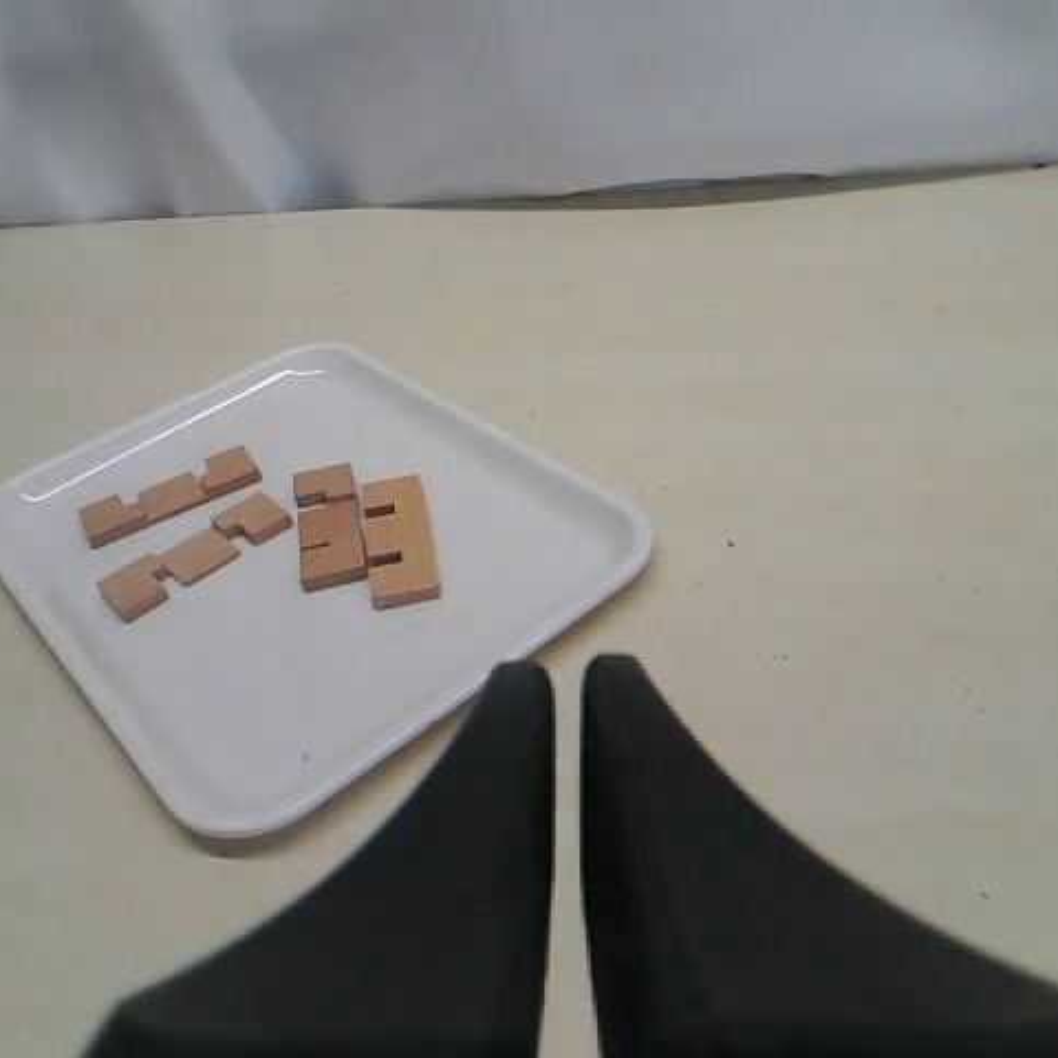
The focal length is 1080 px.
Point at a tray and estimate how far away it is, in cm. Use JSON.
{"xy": [254, 693], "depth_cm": 38.3}
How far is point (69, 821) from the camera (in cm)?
34.7
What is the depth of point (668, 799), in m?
0.085
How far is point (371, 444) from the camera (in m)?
0.501
